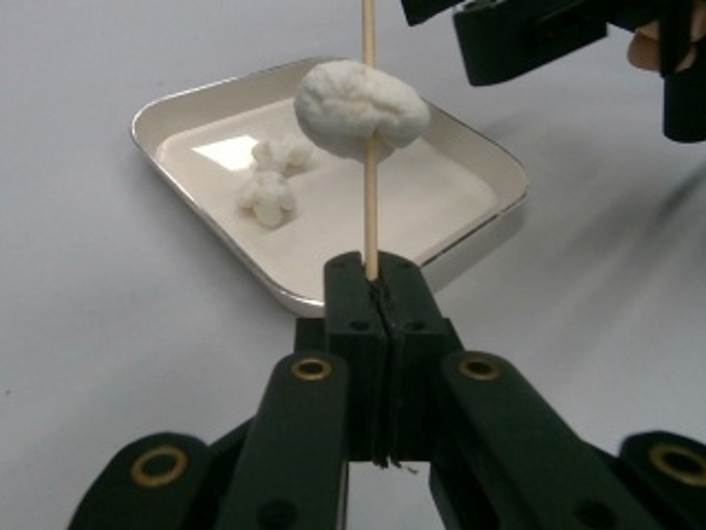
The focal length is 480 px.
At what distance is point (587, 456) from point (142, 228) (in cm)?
18.5

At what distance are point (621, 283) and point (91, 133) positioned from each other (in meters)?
0.263

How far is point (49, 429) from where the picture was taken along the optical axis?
0.443 feet

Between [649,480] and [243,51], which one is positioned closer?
[649,480]

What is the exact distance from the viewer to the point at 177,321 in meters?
0.168

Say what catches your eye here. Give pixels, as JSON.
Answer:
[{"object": "skewer", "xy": [371, 208]}]

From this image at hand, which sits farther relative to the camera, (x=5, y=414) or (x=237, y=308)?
(x=237, y=308)

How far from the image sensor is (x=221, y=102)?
0.818 feet

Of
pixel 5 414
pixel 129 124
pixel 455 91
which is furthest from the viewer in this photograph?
pixel 455 91

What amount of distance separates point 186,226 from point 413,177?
116 mm

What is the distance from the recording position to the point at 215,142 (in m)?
0.239

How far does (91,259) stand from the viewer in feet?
0.587

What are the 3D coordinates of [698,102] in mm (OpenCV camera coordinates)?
(155, -73, 226)

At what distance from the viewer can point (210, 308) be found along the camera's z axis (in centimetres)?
17.5

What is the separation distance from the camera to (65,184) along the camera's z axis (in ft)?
0.668

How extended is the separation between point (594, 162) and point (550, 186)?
47mm

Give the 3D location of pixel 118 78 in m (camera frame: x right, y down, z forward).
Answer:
(-0.137, -0.109, 0.268)

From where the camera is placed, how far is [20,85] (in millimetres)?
248
